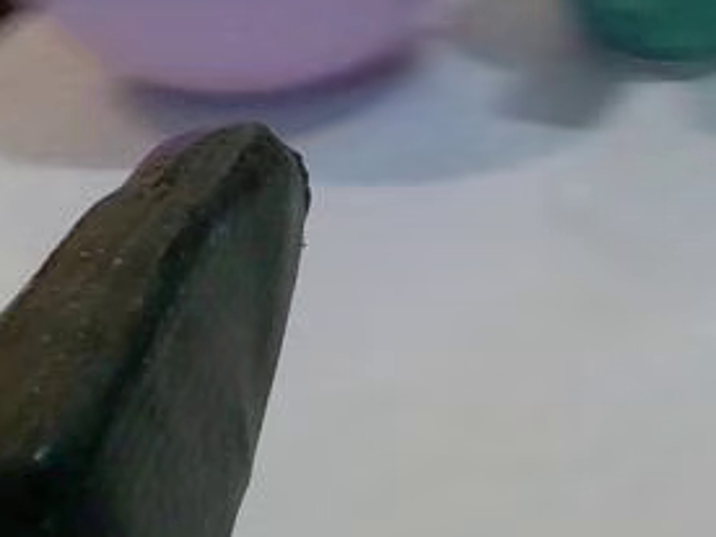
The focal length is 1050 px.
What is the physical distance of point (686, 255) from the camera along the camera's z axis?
228 mm

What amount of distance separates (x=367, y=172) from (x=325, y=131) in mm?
25

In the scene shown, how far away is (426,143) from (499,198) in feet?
0.11

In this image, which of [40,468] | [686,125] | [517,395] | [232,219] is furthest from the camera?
[686,125]

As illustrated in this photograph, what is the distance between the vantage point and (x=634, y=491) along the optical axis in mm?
177

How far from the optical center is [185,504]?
7.7cm

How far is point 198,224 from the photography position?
7.8 centimetres

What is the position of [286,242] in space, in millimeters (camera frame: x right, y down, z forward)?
(-6, -3, 101)

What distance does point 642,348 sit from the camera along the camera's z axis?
0.673ft

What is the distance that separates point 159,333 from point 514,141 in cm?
21.5

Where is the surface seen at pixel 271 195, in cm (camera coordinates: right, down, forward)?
(-0.7, -0.7, 9.5)

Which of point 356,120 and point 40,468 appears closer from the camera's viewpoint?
point 40,468

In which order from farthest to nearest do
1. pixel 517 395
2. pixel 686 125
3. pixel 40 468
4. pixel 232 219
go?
pixel 686 125 > pixel 517 395 > pixel 232 219 > pixel 40 468

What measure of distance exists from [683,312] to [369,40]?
0.11 m

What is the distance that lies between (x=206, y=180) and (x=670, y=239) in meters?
0.17

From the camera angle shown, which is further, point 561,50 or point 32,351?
point 561,50

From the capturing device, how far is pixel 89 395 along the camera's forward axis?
65 millimetres

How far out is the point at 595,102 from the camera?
0.946ft

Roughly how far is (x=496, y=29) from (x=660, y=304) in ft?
0.47

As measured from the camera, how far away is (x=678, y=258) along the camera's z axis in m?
0.23

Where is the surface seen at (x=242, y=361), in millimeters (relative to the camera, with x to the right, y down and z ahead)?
(-9, 7, 86)

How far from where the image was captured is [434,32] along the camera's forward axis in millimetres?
333

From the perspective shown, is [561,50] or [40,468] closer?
[40,468]
